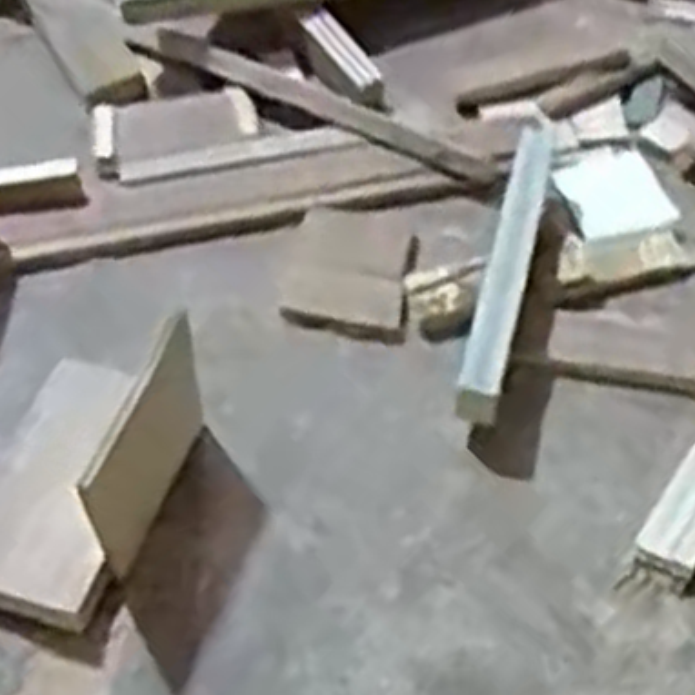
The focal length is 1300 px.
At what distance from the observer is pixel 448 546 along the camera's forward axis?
57.2cm

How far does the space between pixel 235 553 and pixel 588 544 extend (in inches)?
6.20

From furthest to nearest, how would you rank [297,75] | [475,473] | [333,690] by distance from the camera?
[297,75]
[475,473]
[333,690]

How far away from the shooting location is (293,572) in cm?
56.8

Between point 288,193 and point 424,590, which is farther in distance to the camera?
point 288,193

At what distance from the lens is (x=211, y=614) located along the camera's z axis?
55.8 cm

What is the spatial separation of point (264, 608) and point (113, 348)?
160 millimetres

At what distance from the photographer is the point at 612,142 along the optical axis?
71.3cm

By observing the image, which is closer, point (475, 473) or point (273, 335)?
point (475, 473)

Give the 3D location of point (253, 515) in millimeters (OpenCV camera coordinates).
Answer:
(-43, 78, 593)

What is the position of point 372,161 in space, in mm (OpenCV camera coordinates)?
(13, -98, 699)

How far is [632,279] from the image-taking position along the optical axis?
65.8 cm

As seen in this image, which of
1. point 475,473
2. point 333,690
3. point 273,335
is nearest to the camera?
point 333,690

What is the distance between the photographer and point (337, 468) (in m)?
0.603

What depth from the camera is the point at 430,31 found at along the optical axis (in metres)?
0.776

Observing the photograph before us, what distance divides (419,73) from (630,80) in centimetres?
11.8

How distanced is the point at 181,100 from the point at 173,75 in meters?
0.022

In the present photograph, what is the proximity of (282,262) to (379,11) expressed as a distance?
0.189 meters

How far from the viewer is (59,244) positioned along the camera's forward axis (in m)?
0.677

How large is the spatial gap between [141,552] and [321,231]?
0.653 ft

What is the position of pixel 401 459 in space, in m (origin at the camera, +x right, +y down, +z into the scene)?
(0.025, 0.052, 0.600)

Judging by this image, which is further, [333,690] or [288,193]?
[288,193]

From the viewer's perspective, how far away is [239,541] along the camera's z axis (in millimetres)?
580
